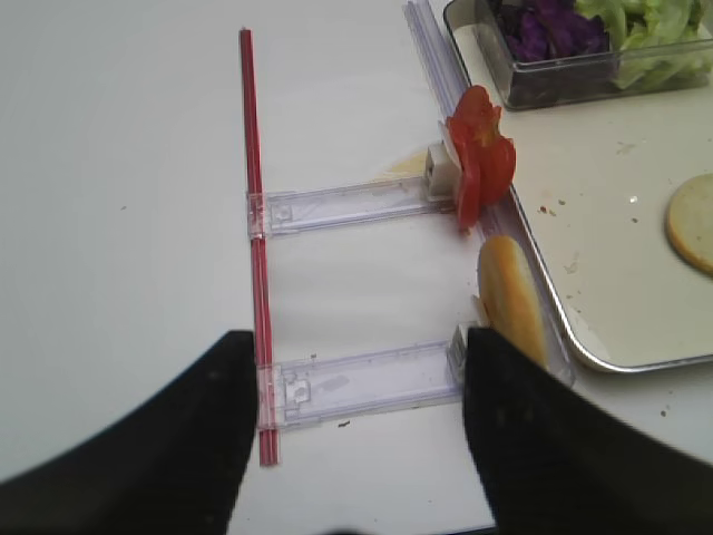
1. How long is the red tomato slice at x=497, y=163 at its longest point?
Roughly 42 mm
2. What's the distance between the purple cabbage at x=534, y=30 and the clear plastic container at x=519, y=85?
Roughly 70 mm
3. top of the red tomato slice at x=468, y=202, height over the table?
Roughly 55 mm
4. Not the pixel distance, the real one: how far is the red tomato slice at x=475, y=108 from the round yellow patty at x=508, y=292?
Roughly 180 mm
